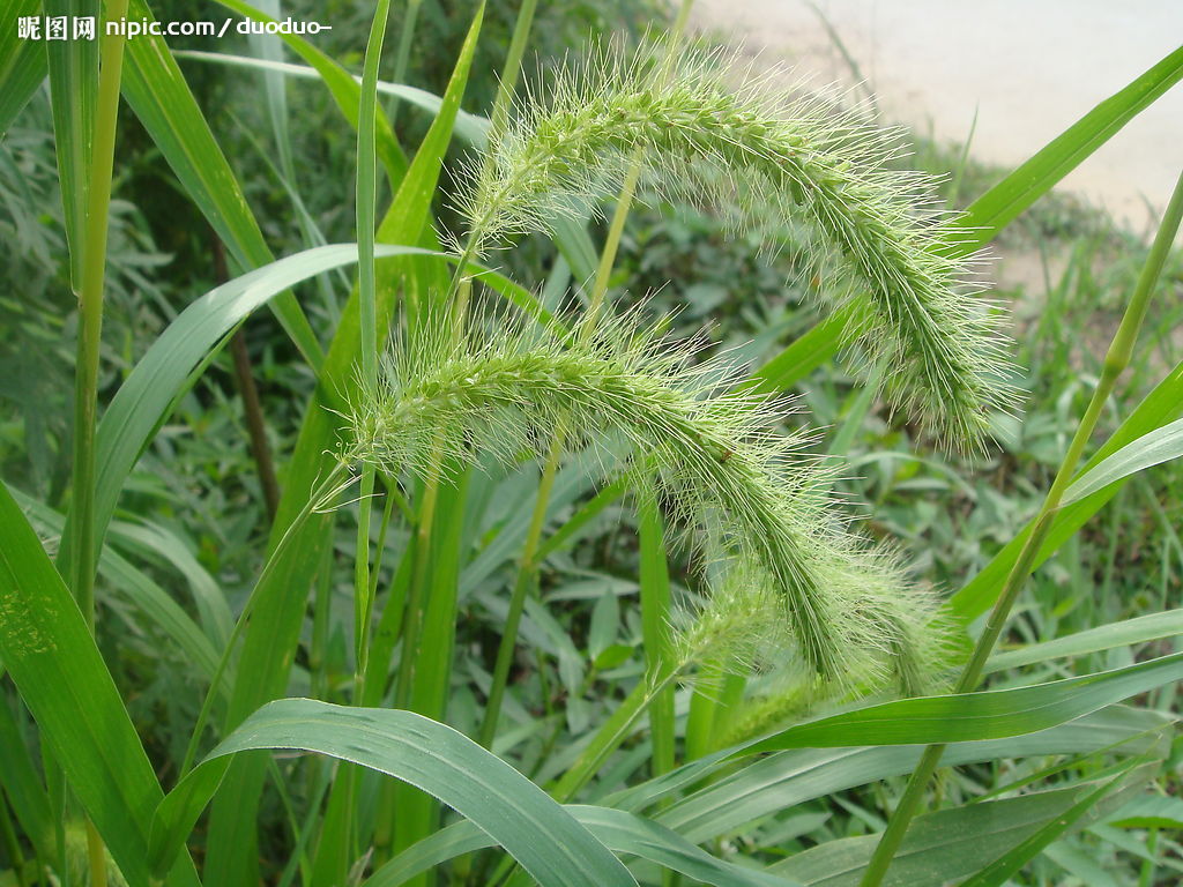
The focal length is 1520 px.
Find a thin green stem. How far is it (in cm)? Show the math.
Pixel: (520, 594)
Opposite edges: (484, 745), (559, 433)
Size in pixels = √((559 − 484)² + (745 − 433)²) = 321 px
Real size ≈ 7.8 cm
Depth = focal length × real size / size in pixels = 1520 × 7.8 / 321 = 36.9 cm
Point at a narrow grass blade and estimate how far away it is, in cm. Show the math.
Pixel: (865, 767)
Opposite edges: (604, 799), (1168, 720)
Size in pixels = √((1168 − 604)² + (799 − 720)²) = 570 px
Real size ≈ 11.8 cm
Depth = focal length × real size / size in pixels = 1520 × 11.8 / 570 = 31.5 cm
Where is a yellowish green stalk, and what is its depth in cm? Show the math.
Pixel: (244, 619)
Opposite edges: (178, 780), (339, 462)
Size in pixels = √((339 − 178)² + (780 − 462)²) = 356 px
Real size ≈ 6.3 cm
Depth = focal length × real size / size in pixels = 1520 × 6.3 / 356 = 26.9 cm
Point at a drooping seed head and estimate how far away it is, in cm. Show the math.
Pixel: (765, 185)
Opposite edges: (528, 99), (1001, 345)
Size in pixels = √((1001 − 528)² + (345 − 99)²) = 533 px
Real size ≈ 10.1 cm
Depth = focal length × real size / size in pixels = 1520 × 10.1 / 533 = 28.8 cm
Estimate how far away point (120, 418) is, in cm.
29.9
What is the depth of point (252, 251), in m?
0.335
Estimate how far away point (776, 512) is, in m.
0.270
